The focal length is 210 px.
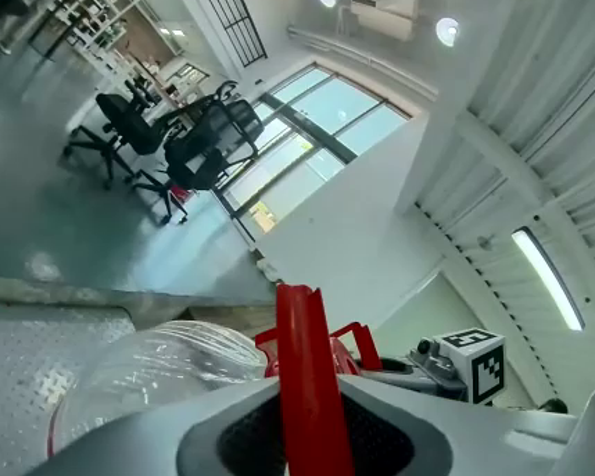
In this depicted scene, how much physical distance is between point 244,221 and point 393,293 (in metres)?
3.153

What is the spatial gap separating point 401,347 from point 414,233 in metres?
1.837

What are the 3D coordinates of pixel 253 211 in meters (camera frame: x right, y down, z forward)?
(-0.917, -0.557, 4.360)

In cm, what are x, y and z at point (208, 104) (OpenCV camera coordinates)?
(-63.2, -97.1, 137.2)

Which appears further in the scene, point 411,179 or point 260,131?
point 411,179

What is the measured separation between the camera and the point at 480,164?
63.23 inches

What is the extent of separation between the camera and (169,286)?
3.732 feet

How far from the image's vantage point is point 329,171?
416.5cm

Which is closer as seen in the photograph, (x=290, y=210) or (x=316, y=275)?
(x=316, y=275)

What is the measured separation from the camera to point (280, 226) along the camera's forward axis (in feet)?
12.088

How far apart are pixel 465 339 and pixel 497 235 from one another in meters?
2.369

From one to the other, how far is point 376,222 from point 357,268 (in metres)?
0.822

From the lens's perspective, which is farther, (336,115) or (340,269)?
(336,115)

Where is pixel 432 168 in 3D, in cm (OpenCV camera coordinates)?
(155.5, -86.8, 219.5)

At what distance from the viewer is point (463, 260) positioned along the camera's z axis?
273.9cm

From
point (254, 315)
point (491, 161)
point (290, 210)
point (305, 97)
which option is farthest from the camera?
point (305, 97)

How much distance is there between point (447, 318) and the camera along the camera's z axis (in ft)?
8.796

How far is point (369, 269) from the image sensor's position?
3.128 meters

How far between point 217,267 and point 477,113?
106.74 inches

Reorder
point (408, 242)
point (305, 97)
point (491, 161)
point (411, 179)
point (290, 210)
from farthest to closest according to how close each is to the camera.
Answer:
1. point (305, 97)
2. point (290, 210)
3. point (408, 242)
4. point (411, 179)
5. point (491, 161)

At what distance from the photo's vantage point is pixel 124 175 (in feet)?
5.030

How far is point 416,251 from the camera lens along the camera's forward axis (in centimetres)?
302.0

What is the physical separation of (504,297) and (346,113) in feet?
15.583
